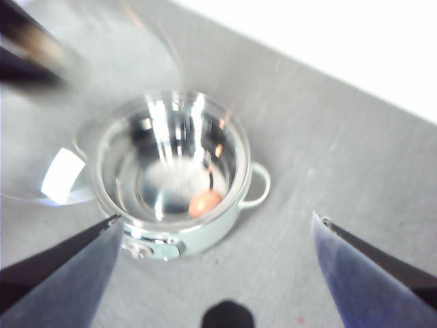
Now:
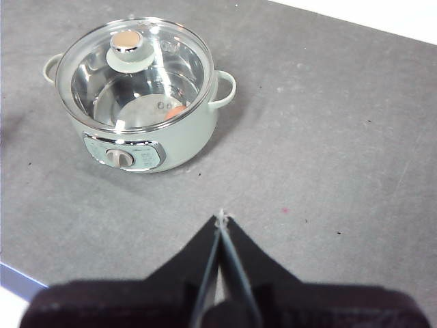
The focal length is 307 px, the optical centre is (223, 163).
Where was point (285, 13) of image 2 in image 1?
[325, 82]
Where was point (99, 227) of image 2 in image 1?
[106, 310]
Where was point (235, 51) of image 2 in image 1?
[269, 120]
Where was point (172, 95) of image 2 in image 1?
[201, 168]
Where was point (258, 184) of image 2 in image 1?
[276, 283]
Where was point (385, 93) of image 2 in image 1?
[420, 194]
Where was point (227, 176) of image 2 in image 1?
[245, 269]
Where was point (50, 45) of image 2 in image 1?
[81, 87]
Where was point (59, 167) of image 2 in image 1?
[74, 232]
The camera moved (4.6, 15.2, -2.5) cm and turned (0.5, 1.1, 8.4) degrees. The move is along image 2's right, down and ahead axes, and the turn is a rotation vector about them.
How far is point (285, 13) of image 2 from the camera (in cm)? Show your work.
Match in image 1: (325, 82)
Lens distortion: small
With the camera's turn undone = (325, 82) rotated by (-0.5, -1.1, -8.4) degrees = (306, 72)
Disparity in y = 72 - 13 = 59 px
Pixels from centre = 72 - 163 = -91 px
Depth = (focal length · move down - pixels from centre · move ahead) / disparity = (307 · 15.2 - (-91) · (-2.5)) / 59 = (4666.4 - 227.5) / 59 = 4438.9 / 59 = 75.2 cm
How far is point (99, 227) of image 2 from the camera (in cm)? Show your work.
Match in image 1: (106, 310)
Lens distortion: small
With the camera's turn undone = (106, 310) rotated by (-0.5, -1.1, -8.4) degrees = (122, 330)
Disparity in y = 330 - 227 = 103 px
Pixels from centre = 330 - 163 = 167 px
Depth = (focal length · move down - pixels from centre · move ahead) / disparity = (307 · 15.2 - 167 · (-2.5)) / 103 = (4666.4 - (-417.5)) / 103 = 5083.9 / 103 = 49.4 cm
